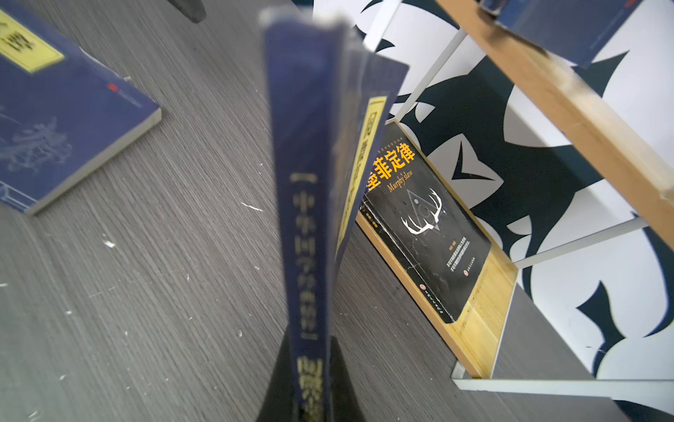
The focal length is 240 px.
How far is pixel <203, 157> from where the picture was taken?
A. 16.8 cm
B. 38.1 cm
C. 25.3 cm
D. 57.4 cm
C
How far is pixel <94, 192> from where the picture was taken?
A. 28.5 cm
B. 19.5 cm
B
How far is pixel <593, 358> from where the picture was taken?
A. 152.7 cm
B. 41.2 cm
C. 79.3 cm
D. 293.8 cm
B
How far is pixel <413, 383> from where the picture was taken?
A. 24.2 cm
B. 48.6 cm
A
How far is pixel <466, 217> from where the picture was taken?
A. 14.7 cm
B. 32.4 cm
B
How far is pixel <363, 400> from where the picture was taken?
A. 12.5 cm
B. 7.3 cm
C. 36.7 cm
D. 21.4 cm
D
